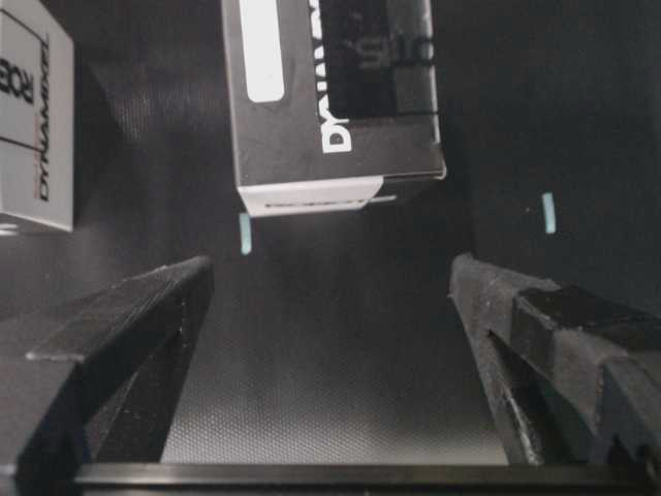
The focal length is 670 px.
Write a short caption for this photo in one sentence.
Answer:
A robot gripper reaches towards Dynamixel boxes on a dark surface.
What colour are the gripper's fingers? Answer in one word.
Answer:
Black
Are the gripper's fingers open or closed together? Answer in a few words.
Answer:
Open, with a gap between
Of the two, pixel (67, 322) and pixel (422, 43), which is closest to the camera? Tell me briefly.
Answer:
Pixel (67, 322), by the look of it.
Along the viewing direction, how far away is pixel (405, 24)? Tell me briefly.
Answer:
164 mm, roughly.
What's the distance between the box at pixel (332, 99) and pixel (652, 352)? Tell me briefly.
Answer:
It's about 97 mm.
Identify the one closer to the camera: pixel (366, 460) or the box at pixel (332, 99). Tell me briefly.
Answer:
The box at pixel (332, 99) is in front.
